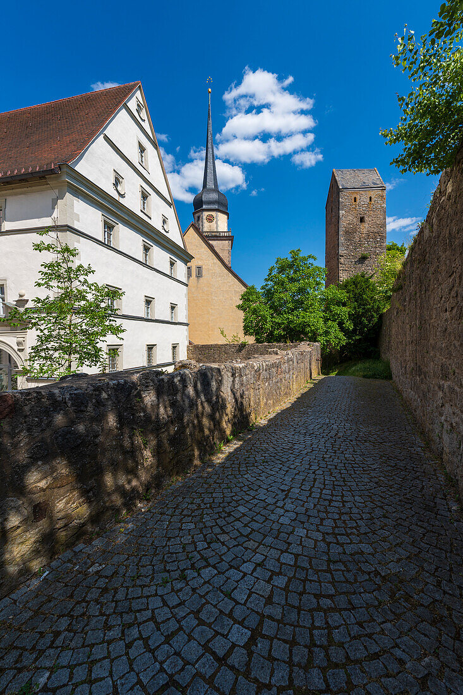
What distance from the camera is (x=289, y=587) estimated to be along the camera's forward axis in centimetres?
221

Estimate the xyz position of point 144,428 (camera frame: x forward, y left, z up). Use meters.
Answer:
(3.56, 1.06, -0.98)

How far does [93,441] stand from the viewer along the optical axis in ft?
9.45

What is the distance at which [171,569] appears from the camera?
94.1 inches

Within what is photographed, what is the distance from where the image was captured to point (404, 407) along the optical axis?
757cm

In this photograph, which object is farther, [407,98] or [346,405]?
[346,405]

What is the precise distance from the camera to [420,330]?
6.12 meters

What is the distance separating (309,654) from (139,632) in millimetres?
1056

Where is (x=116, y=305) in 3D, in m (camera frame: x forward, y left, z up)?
(14.52, 5.72, 2.09)

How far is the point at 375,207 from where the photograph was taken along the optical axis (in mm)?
30469

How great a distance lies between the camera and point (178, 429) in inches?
164

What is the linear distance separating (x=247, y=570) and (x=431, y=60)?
17.3 ft

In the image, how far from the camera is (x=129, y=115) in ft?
50.3

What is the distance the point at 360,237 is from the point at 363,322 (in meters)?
13.8

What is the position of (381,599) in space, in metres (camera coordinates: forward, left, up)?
(2.07, -1.06, -1.79)

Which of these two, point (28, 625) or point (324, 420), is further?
point (324, 420)

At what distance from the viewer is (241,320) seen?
27.1 metres

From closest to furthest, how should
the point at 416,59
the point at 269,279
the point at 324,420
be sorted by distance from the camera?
the point at 416,59 < the point at 324,420 < the point at 269,279

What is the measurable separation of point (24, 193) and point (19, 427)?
13.3 metres

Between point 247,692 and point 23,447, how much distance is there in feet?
7.09

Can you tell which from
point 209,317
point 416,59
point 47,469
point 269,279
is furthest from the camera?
point 209,317

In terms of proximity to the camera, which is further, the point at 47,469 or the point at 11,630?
the point at 47,469

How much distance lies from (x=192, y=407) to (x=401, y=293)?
26.1ft
